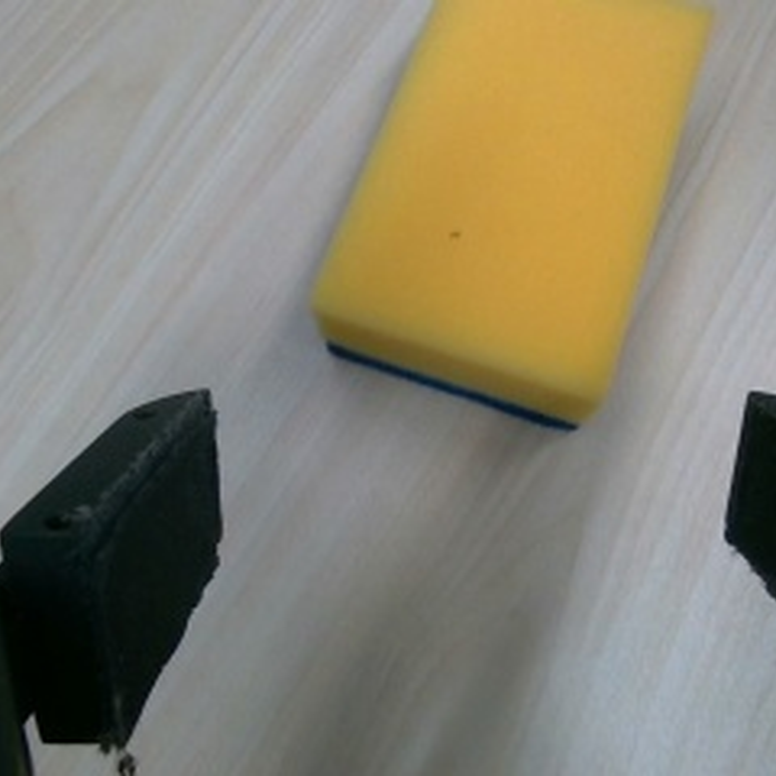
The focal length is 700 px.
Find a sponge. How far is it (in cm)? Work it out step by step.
Position in the image: (522, 195)
Endpoints: (380, 134), (654, 223)
Apparent span = sqrt((654 - 380)**2 + (223 - 134)**2) = 288 px
True span ~ 6.7 cm
Distance = focal length * true span / apparent span = 700 * 6.7 / 288 = 16.3 cm
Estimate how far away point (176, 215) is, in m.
0.20
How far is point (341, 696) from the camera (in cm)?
16.9
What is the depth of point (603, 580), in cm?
17.3
